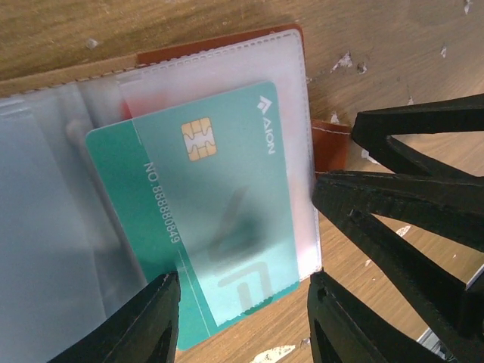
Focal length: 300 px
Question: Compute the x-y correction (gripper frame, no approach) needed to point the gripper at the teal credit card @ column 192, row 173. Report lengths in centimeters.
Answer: Left 1.5 cm / up 3.8 cm.

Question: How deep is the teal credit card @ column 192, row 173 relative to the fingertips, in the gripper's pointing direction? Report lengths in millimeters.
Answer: 7 mm.

